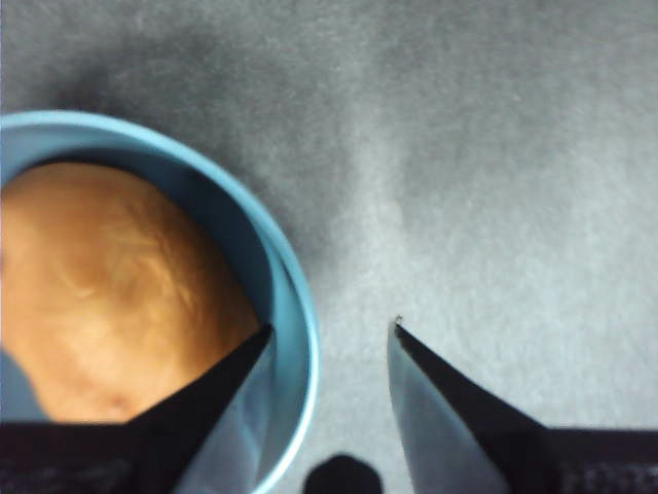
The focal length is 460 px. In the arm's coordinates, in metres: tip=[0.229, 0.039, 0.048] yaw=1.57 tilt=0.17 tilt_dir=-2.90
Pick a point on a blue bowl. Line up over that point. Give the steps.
Blue bowl: at (35, 138)
Going straight down, the gripper lands at: (340, 291)
Offset right in the image ≈ -0.074 m
Offset up in the image ≈ 0.054 m
Image right, in the arm's axes = (cos(yaw), sin(yaw)) = (cos(1.57), sin(1.57)) = (0.001, 1.000)
Image up, in the arm's axes = (-sin(yaw), cos(yaw)) = (-1.000, 0.001)
Move = offset right × image right + offset up × image up = -0.074 × (0.001, 1.000) + 0.054 × (-1.000, 0.001) = (-0.054, -0.074) m
Target = tip + move = (0.229, 0.039) + (-0.054, -0.074) = (0.175, -0.035) m
Distance to move = √((-0.054)² + (-0.074)²) = 0.092 m
Lined up already (within 0.02 m)? 0.092 ≥ 0.02, so no
